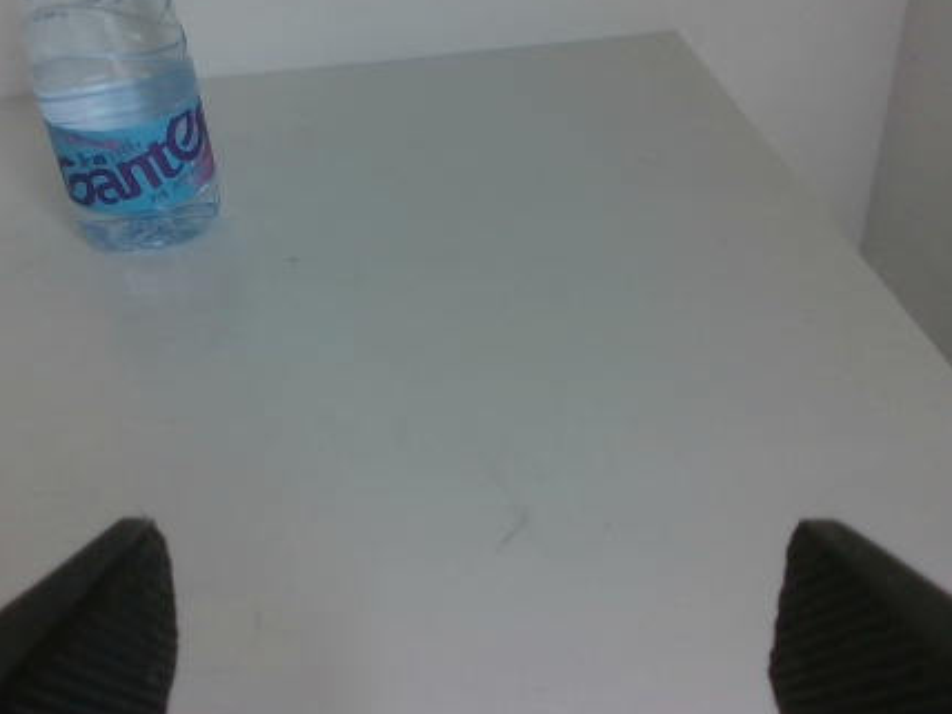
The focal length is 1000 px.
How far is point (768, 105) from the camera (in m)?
0.70
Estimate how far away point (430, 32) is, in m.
0.64
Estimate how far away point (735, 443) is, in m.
0.33
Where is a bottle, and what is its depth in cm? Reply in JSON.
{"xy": [105, 43], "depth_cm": 40.7}
